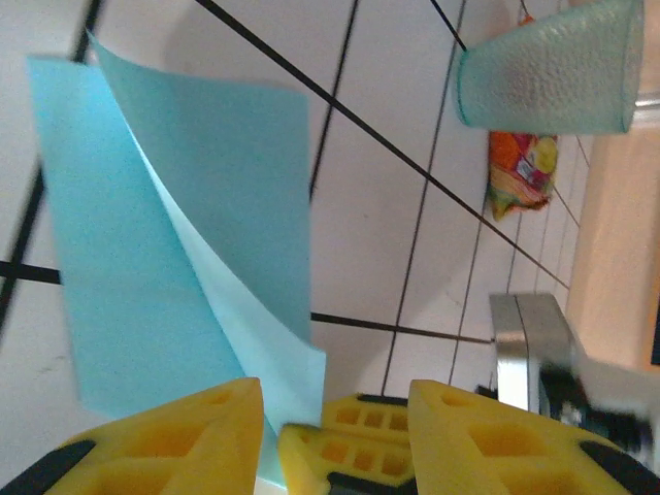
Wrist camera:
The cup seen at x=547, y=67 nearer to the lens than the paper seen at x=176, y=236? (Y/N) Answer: N
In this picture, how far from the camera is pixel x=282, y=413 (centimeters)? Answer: approx. 17.6 cm
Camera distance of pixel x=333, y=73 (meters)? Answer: approx. 0.189 m
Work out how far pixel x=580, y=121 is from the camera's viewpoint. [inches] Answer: approx. 9.3 in
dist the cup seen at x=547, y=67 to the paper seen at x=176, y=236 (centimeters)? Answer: approx. 22.3 cm
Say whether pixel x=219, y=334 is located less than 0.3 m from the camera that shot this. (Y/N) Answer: Y
